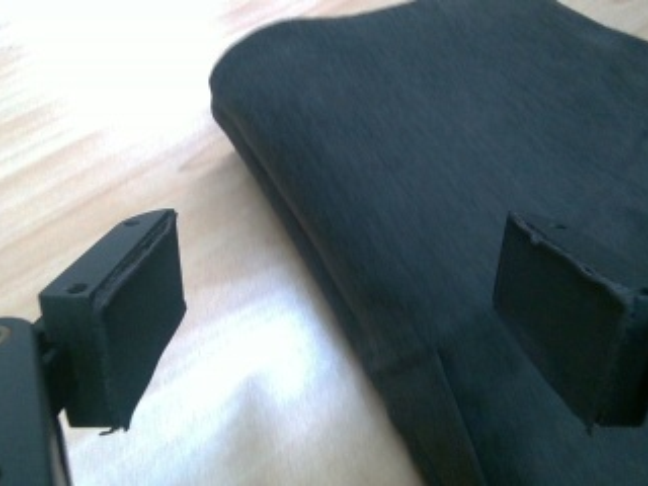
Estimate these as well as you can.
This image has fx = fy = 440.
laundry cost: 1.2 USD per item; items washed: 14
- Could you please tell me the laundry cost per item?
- 1.2 USD per item
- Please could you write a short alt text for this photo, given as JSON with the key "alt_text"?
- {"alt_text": "Dark folded fabric on a pale wood-grain surface, seen between two black gripper jaws"}
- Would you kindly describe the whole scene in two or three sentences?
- A dark, folded piece of fabric lies on a light surface with a wood-like grain. Two dark gripper jaws reach in from the left and right sides, and bright light reflects off the surface.
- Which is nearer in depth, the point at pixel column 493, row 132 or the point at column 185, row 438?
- The point at column 185, row 438
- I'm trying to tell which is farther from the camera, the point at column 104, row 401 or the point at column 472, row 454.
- The point at column 472, row 454
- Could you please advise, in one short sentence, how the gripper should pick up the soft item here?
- Pinch a folded edge gently between the jaws and lift slowly so it doesn't slip.
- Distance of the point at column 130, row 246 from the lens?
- 8.3 cm
